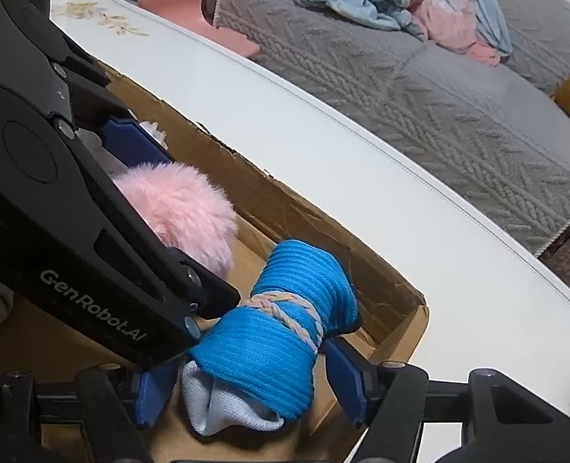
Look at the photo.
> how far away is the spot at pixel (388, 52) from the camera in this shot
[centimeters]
98.2 cm
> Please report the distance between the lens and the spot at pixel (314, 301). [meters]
0.169 m
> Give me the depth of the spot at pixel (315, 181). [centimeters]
31.2 cm
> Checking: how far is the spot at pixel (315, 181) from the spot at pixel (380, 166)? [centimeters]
7.7 cm
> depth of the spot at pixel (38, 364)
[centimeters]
15.5 cm
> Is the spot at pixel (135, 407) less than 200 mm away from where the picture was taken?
yes
